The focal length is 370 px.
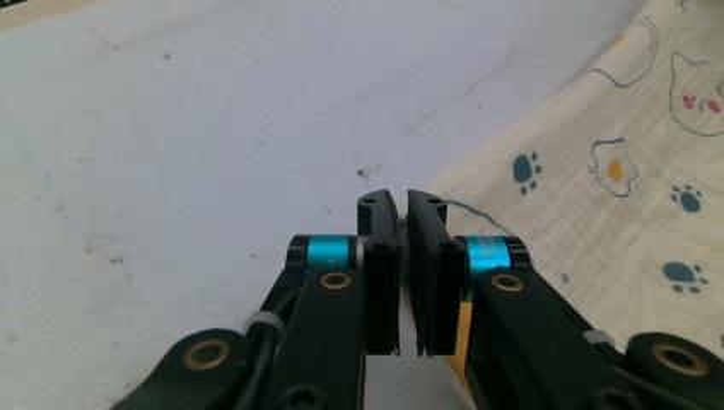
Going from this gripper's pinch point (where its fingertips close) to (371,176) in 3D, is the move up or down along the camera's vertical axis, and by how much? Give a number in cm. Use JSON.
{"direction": "up", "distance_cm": 2.0}

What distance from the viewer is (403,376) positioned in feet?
0.428

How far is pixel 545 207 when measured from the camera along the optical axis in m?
0.170

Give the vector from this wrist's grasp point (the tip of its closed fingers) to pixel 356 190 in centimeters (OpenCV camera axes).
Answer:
(-1.3, -1.3, 6.5)

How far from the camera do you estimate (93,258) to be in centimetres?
15.2

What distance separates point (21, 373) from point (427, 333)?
142 millimetres

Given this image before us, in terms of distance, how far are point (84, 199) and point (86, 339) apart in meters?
0.068

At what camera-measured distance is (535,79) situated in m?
0.236

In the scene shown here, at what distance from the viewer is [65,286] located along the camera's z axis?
145mm

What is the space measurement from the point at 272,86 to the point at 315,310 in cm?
18.7

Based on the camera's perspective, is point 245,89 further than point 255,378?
Yes

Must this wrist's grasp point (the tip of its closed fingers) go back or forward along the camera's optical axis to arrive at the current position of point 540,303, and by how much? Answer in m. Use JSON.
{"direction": "back", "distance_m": 0.048}

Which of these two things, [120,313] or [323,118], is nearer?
[120,313]

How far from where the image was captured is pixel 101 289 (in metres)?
0.145

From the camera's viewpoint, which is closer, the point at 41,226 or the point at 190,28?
the point at 41,226

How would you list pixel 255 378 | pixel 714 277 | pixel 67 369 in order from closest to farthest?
1. pixel 255 378
2. pixel 67 369
3. pixel 714 277

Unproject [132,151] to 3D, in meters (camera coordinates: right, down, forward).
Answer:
(-0.116, -0.027, 0.187)

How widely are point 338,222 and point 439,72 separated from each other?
13.0cm

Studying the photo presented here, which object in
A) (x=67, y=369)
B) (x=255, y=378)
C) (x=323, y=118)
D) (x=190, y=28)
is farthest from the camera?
(x=190, y=28)

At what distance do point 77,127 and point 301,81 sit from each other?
123mm

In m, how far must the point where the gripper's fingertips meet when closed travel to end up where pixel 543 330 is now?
0.059

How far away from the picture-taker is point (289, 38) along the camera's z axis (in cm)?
25.1

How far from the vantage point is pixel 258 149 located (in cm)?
19.1

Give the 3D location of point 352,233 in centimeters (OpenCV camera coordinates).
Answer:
(-0.3, 1.3, 16.4)

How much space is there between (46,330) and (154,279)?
0.039 metres

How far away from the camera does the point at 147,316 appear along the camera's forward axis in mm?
139

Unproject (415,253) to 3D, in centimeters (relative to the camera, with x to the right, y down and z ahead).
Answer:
(1.4, 1.2, 9.2)
